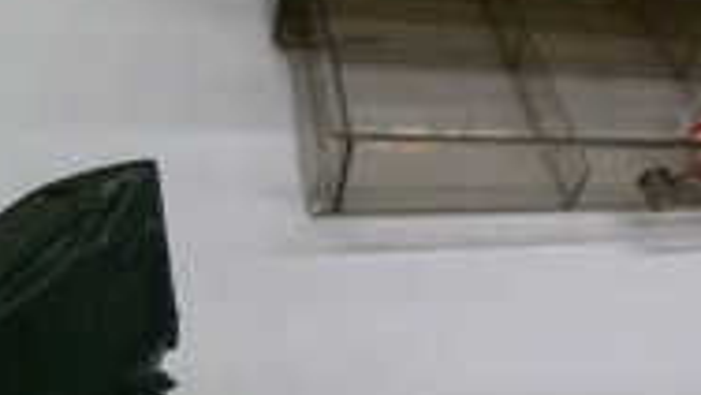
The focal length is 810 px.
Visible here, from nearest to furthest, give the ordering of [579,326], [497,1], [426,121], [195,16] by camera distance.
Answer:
[579,326] → [426,121] → [195,16] → [497,1]

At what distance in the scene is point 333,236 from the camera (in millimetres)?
225

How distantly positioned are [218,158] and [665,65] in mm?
178

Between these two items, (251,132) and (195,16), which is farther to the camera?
(195,16)

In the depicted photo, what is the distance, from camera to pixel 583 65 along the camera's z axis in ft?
0.975

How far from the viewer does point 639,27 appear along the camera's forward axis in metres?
0.318

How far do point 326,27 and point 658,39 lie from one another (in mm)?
152

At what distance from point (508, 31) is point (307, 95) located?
9.1 cm

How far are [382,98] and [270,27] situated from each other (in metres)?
0.049

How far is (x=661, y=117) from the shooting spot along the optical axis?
0.927ft

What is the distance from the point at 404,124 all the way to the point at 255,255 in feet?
0.230

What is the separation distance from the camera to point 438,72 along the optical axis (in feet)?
0.918

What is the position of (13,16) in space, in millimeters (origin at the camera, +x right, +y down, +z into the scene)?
(-101, -56, 271)

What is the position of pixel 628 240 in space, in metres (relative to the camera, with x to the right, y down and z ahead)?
(0.085, 0.013, 0.238)

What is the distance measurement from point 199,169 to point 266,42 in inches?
2.54

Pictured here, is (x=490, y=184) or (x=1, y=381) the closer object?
(x=1, y=381)

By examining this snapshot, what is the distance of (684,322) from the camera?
8.58 inches

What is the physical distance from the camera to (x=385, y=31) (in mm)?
291

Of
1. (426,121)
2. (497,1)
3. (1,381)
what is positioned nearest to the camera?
(1,381)

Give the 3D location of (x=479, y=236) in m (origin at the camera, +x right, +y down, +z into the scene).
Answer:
(0.037, 0.011, 0.232)

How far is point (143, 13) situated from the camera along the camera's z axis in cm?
28.2

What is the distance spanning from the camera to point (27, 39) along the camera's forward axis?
265 mm

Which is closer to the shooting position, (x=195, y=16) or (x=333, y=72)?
(x=333, y=72)
